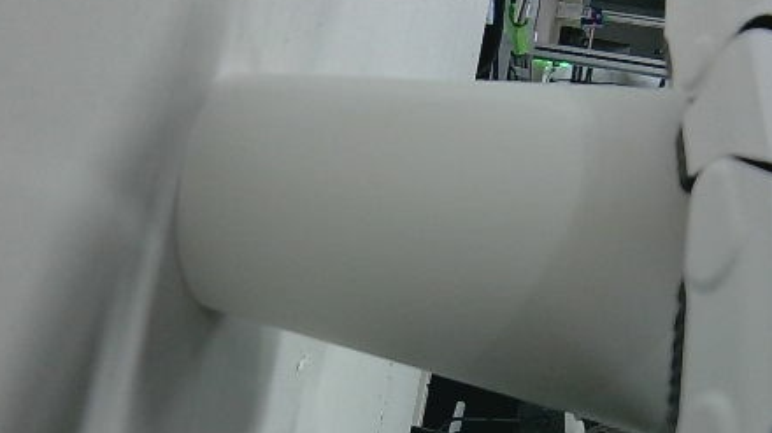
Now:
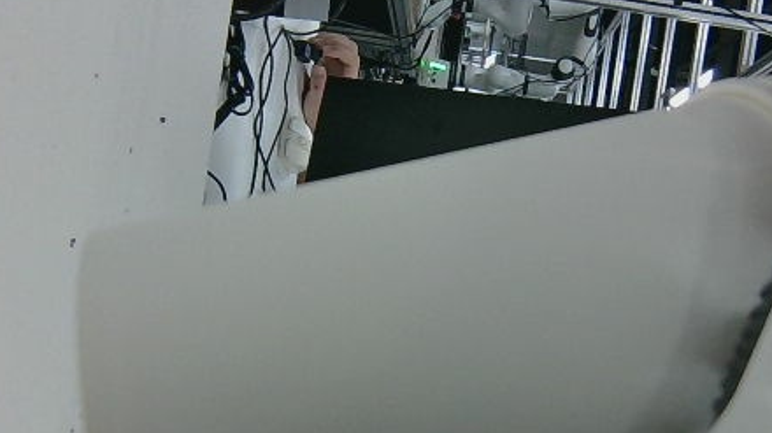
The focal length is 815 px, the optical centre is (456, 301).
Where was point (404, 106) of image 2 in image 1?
hidden
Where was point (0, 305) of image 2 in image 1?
[354, 383]
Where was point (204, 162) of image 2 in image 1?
hidden
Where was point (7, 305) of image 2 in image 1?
[356, 382]
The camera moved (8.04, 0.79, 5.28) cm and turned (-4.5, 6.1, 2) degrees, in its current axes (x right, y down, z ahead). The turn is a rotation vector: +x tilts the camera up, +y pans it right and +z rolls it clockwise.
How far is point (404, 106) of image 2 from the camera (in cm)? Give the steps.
Same point in image 1: hidden, so can't triangulate
Depth ~ 68.5 cm
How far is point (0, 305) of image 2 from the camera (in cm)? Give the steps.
Same point in image 1: (354, 383)
Lens distortion: small
Without the rotation = (354, 383) rotated by (4.5, -6.1, -2) degrees = (267, 325)
Parallax in x = 267 - 0 = 267 px
Pixels from centre = 267 - 456 = -189 px
Depth = (focal length * move right - pixels from centre * move ahead) / parallax = (815 * 8.04 - (-189) * 5.28) / 267 = (6552.6 - (-997.92)) / 267 = 7550.52 / 267 = 28.3 cm
